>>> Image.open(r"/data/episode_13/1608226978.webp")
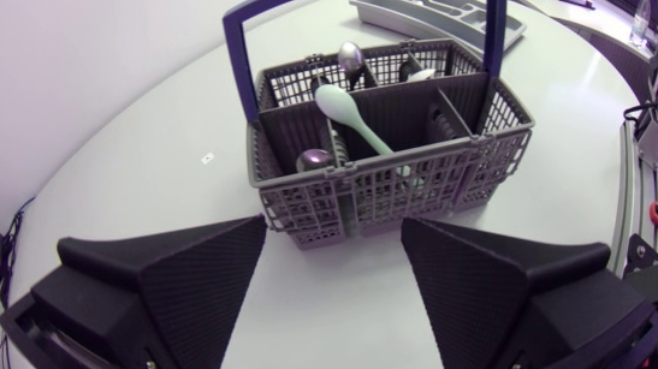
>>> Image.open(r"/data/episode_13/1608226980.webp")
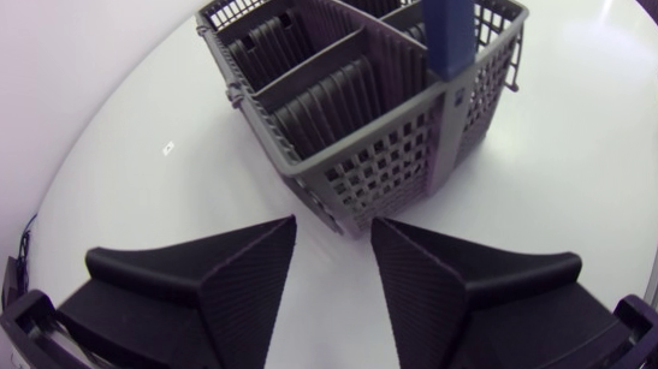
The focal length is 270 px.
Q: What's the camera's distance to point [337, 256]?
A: Approx. 192 millimetres
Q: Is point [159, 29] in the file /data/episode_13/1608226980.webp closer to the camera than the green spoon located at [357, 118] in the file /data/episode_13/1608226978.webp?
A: No
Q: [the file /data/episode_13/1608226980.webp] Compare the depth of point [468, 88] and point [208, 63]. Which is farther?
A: Point [208, 63]
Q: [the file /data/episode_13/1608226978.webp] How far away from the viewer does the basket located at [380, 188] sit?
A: Approx. 200 millimetres
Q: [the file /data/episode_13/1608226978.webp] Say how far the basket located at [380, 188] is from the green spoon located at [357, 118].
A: Approx. 58 millimetres
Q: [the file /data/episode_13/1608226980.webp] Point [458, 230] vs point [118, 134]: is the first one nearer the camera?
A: Yes
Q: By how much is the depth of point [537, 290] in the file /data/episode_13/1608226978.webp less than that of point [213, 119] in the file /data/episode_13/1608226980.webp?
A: 260 millimetres
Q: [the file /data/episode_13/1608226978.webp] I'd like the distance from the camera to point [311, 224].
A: Approx. 225 millimetres
